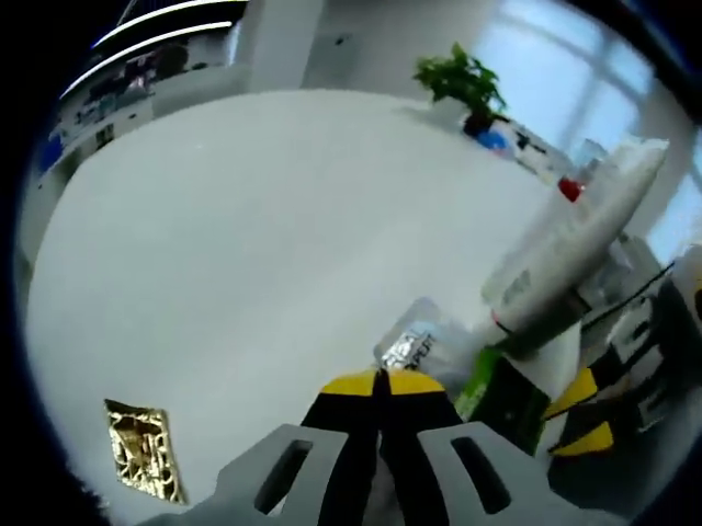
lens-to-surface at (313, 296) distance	15.9 cm.
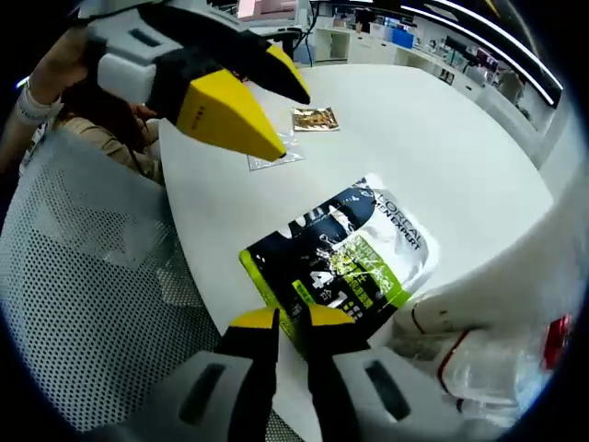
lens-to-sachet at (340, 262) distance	14.8 cm.
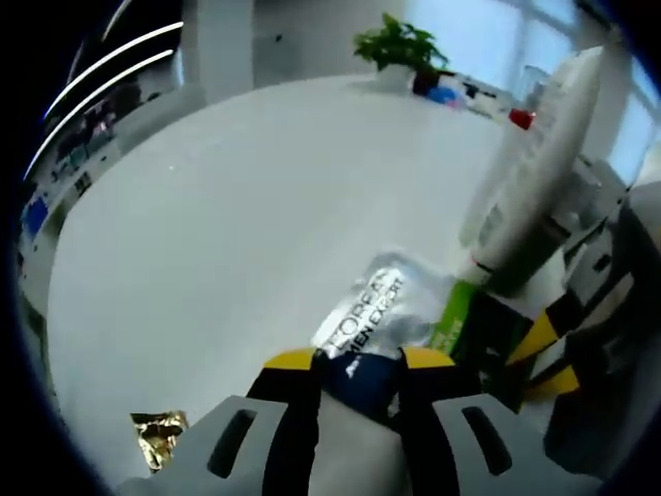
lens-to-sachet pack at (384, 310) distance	14.1 cm.
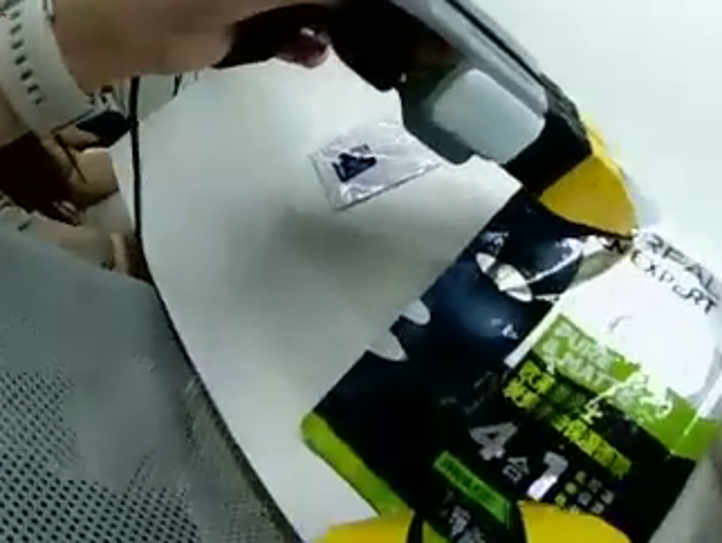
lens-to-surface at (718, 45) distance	24.8 cm.
